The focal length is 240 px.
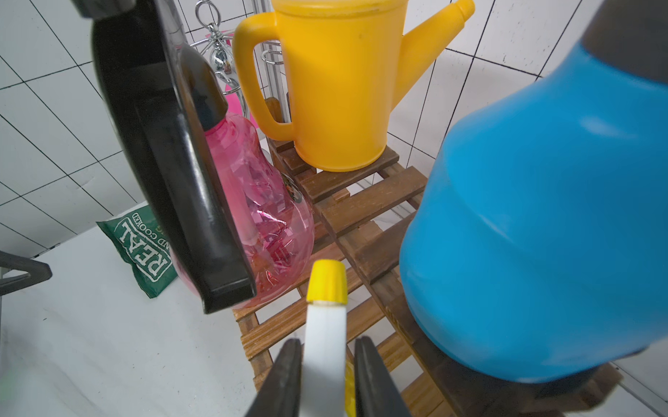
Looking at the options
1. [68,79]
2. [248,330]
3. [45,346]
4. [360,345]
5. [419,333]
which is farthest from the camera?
[68,79]

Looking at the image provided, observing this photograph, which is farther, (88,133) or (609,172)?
(88,133)

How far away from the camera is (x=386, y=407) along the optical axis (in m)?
0.061

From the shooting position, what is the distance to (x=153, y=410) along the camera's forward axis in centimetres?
33.9

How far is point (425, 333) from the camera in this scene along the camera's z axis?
0.144m

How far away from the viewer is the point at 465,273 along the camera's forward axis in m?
0.090

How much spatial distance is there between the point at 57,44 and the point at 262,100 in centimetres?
50.6

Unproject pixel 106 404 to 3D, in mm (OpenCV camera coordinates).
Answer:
(-335, 270, 343)

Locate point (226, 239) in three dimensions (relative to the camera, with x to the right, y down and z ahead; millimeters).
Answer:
(-55, 15, 123)

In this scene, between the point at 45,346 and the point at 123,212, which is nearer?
the point at 45,346

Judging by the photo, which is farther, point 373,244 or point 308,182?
point 308,182

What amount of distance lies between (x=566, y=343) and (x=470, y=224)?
0.048 m

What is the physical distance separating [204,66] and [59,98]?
22.20 inches

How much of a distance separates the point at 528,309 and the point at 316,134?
0.579 feet

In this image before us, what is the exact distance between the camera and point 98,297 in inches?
17.51

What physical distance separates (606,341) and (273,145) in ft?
0.870

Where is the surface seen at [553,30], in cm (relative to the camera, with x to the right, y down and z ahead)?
(23.0, -17.3, 26.2)

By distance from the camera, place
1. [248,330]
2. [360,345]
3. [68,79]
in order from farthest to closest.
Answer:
[68,79]
[248,330]
[360,345]

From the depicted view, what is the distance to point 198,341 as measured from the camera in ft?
1.293

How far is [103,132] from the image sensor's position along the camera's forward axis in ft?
1.714

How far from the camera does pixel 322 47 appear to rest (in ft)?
0.521

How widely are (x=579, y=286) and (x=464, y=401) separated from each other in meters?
0.093

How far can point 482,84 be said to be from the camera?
0.336m
